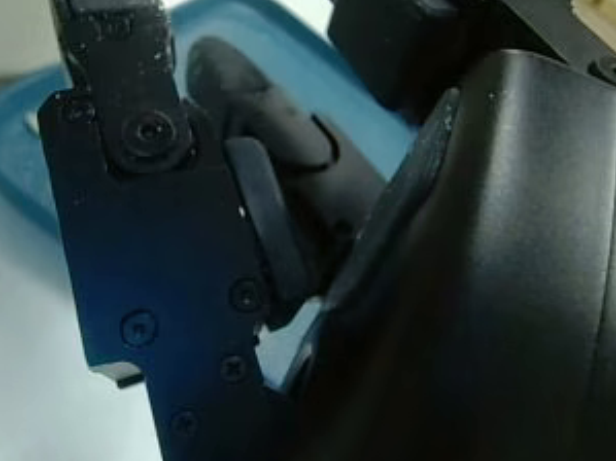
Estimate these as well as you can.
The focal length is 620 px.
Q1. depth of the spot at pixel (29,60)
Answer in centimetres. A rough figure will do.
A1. 21 cm

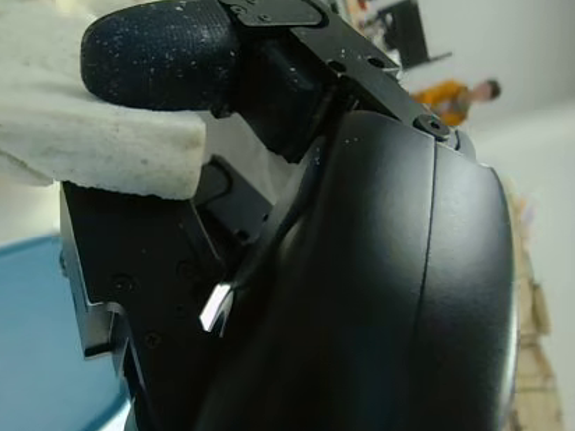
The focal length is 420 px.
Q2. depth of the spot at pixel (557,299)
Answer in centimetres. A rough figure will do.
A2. 326 cm

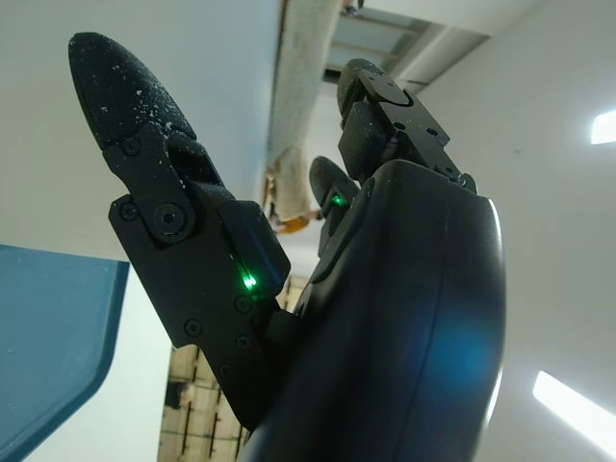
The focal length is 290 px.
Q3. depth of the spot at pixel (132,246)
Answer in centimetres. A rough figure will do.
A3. 7 cm

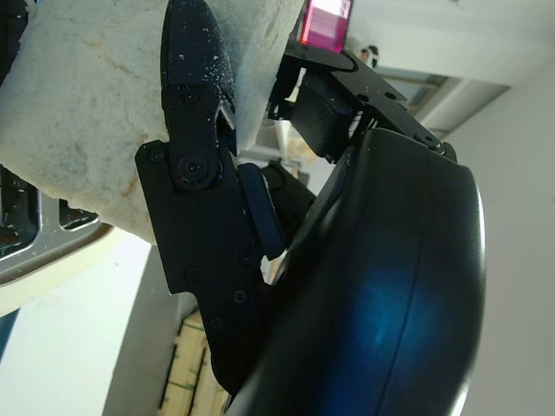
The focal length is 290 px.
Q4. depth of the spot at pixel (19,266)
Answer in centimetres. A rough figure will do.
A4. 13 cm

